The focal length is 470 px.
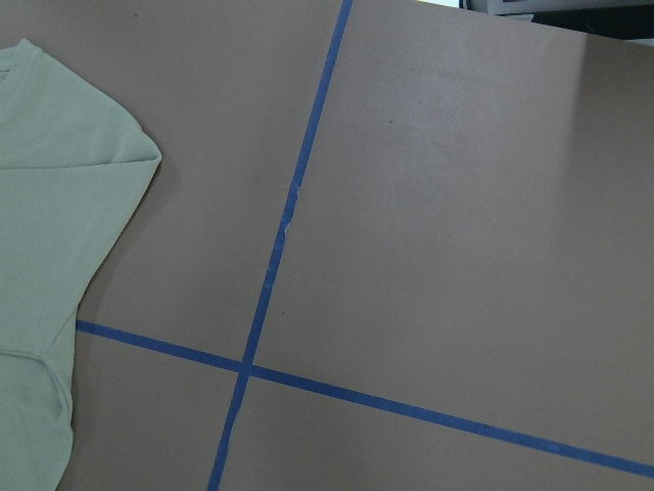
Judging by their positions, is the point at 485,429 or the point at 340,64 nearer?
the point at 485,429

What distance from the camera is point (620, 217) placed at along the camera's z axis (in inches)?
17.46

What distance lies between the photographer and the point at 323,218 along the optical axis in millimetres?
454

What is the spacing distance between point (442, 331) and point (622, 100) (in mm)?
290

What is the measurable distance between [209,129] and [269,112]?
62mm

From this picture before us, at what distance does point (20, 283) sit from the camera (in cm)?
44.9

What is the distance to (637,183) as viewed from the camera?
1.472ft

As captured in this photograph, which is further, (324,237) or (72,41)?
(72,41)

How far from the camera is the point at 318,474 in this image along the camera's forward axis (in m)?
0.414

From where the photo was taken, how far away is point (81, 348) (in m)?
0.440

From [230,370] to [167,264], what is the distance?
4.63 inches

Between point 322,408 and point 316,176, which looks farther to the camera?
point 316,176

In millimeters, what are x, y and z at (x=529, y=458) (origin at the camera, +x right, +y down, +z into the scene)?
(175, 187, 410)

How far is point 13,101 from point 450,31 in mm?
455

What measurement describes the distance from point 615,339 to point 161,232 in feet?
1.418

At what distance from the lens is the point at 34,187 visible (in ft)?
1.535

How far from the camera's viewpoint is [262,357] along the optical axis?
0.433 metres

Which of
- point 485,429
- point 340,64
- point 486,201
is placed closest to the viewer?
point 485,429

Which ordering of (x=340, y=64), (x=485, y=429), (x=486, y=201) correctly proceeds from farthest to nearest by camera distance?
(x=340, y=64) > (x=486, y=201) > (x=485, y=429)

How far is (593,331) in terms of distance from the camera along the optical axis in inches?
16.80

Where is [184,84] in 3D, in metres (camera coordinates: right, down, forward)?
(-0.147, -0.163, 0.484)

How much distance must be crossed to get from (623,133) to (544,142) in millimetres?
78

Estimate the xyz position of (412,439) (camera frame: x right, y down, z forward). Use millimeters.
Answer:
(74, 172, 416)
